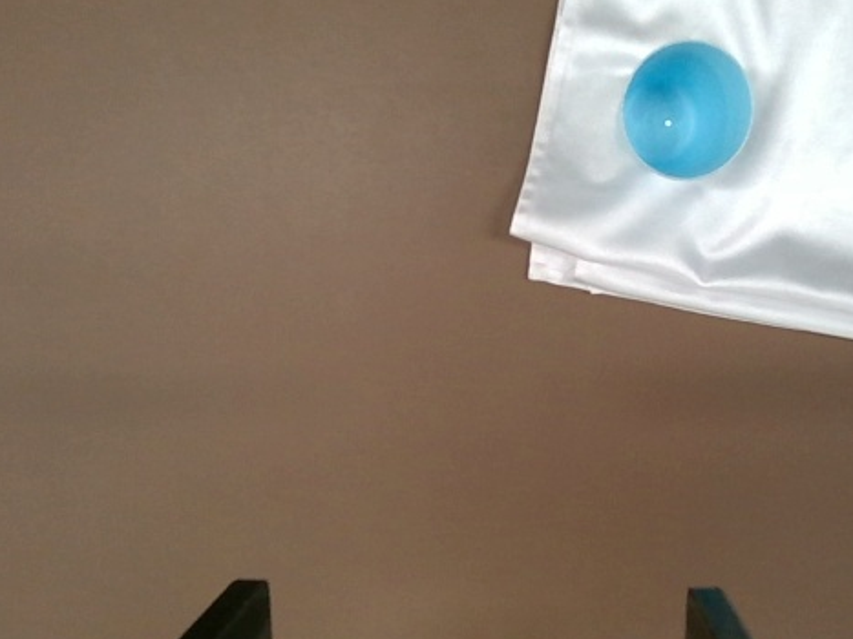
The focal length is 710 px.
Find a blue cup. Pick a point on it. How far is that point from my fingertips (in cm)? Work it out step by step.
Where the fingertips would meet: at (480, 618), depth ≈ 16.4 cm
Blue cup: at (687, 114), depth ≈ 41.8 cm
Forward = object depth - fingertip depth = 41.8 - 16.4 = 25.4 cm
Right of the fingertips ≈ 10.7 cm
Down from the fingertips ≈ -20.3 cm
Distance = sqrt(forward^2 + right^2 + down^2) = sqrt(25.4^2 + 10.7^2 + (-20.3)^2) = 34.2 cm
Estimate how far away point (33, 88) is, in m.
0.500
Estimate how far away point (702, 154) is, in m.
0.413
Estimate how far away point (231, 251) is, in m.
0.517
